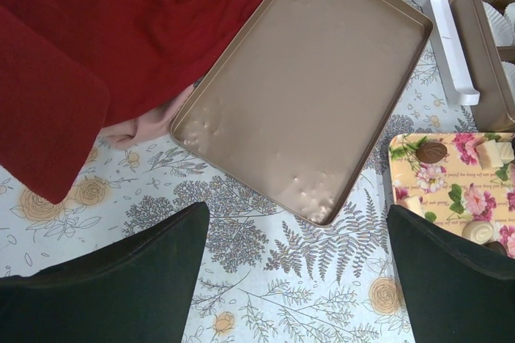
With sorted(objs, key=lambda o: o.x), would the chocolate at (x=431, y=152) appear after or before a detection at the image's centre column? after
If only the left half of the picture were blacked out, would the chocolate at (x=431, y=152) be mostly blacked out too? no
